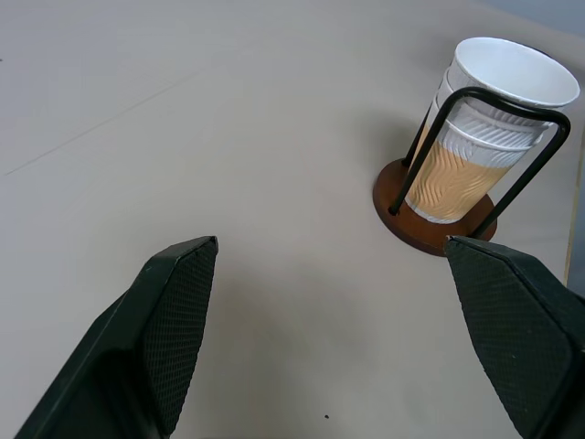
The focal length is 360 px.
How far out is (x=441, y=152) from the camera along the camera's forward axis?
231mm

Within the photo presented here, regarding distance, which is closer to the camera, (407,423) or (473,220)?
(407,423)

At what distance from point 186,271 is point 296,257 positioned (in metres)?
0.168

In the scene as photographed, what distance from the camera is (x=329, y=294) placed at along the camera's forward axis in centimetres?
22.6

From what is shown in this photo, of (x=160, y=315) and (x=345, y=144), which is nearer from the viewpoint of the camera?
(x=160, y=315)

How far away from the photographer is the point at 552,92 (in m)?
0.196

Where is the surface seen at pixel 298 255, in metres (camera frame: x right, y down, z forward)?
(0.004, 0.023, 0.246)

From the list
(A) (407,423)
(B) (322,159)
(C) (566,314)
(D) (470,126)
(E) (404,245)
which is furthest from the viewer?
(B) (322,159)

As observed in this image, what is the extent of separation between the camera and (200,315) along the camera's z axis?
88mm

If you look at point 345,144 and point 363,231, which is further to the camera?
point 345,144

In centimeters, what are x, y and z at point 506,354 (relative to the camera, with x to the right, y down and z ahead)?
(4.4, 2.8, 7.4)

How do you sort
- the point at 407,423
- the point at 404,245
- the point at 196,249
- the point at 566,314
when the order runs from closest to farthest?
1. the point at 566,314
2. the point at 196,249
3. the point at 407,423
4. the point at 404,245

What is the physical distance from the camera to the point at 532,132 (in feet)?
0.658

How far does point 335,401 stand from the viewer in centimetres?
18.1

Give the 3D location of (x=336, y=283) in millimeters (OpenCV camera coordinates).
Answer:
(29, 40, 235)

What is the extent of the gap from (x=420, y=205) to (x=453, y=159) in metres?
0.047

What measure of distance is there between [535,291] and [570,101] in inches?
6.92

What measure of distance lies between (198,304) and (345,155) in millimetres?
262

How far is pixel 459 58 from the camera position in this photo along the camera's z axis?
0.211m

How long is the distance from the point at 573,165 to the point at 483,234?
7.91 inches

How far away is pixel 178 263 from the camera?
0.076m

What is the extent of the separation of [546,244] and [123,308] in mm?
332

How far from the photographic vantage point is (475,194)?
244 mm
